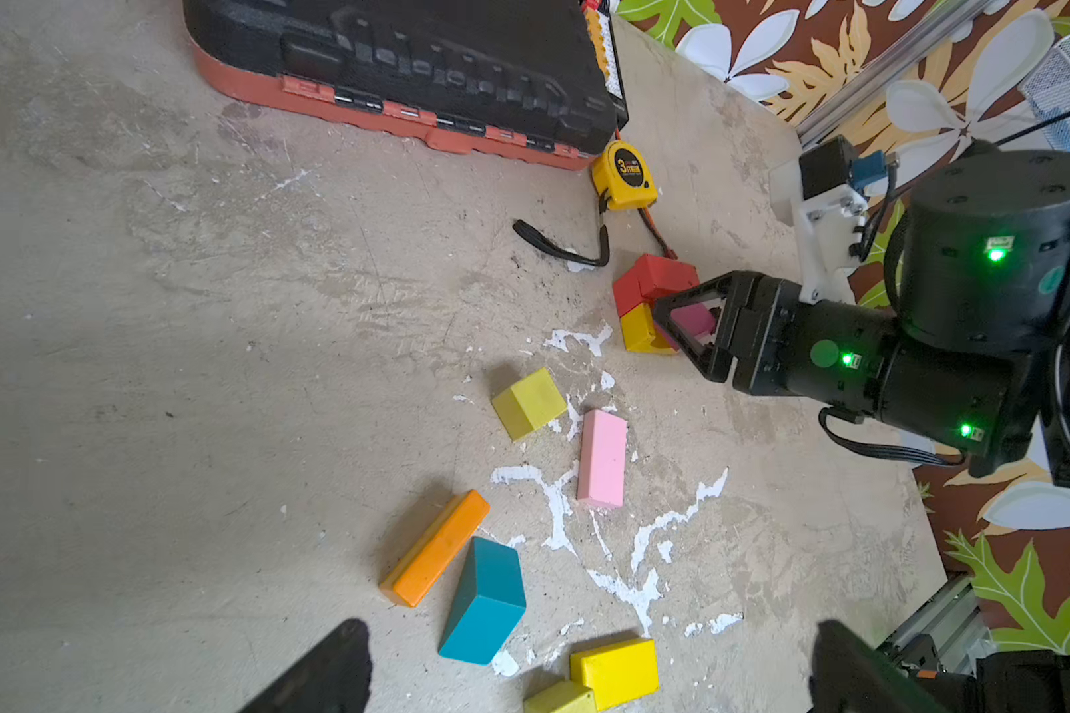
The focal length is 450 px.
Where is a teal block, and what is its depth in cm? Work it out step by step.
Pixel: (489, 603)
Edges: (455, 595), (523, 615)
Apparent span = sqrt((523 - 455)**2 + (615 - 595)**2) = 71 px
Physical span ~ 3.7 cm
Distance from the camera = focal length * physical span / apparent span = 450 * 3.7 / 71 = 23.5 cm
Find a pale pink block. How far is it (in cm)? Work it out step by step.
Pixel: (600, 484)
Edges: (599, 506), (607, 413)
Apparent span = sqrt((607 - 599)**2 + (506 - 413)**2) = 93 px
Physical span ~ 6.1 cm
Distance from the camera = focal length * physical span / apparent span = 450 * 6.1 / 93 = 29.5 cm
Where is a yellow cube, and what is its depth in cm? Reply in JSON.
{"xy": [614, 670], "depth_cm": 27.1}
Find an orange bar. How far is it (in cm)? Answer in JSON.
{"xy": [445, 536], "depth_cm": 22.3}
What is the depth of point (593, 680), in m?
0.26
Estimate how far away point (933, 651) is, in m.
0.52
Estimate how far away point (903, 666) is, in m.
0.47
